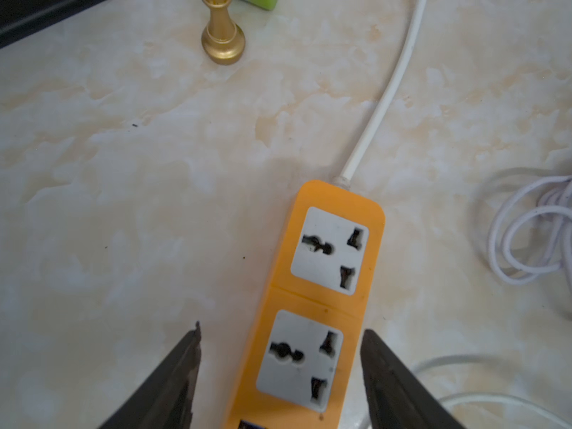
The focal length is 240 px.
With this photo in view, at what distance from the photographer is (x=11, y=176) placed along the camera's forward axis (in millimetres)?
139

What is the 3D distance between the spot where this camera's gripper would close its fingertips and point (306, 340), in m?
0.022

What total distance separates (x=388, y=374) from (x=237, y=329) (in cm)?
8.9

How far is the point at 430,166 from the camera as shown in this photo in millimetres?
169

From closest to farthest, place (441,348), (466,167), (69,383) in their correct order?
1. (69,383)
2. (441,348)
3. (466,167)

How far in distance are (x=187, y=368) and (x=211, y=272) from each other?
0.062m

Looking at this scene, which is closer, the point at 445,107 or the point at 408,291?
the point at 408,291

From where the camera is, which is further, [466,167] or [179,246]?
[466,167]

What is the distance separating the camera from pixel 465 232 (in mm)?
164

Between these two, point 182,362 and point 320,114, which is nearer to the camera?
point 182,362

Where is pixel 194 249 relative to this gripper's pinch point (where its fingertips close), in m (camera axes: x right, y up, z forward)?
(-0.053, 0.029, 0.047)

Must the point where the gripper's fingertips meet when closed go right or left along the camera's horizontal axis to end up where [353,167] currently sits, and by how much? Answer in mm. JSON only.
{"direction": "right", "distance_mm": 47}

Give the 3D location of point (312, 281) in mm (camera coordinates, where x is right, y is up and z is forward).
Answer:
(13, -30, 117)

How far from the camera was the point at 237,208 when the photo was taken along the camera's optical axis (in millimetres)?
150

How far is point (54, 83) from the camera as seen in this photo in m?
0.150

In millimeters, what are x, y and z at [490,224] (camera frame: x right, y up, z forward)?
(139, -6, 167)

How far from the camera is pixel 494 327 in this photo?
156mm

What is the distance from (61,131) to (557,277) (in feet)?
1.099

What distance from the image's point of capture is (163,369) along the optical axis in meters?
0.074

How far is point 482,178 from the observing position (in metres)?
0.172

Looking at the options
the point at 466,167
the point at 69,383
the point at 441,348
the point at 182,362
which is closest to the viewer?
the point at 182,362

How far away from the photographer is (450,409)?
0.145 m

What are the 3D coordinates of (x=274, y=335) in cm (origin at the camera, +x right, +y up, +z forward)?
(-0.6, -5.2, 11.3)

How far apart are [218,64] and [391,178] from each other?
0.140 meters

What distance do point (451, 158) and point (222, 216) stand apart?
0.163m

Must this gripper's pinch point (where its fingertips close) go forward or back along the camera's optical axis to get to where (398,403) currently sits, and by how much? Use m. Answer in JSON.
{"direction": "back", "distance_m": 0.027}

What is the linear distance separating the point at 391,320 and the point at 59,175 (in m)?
0.217
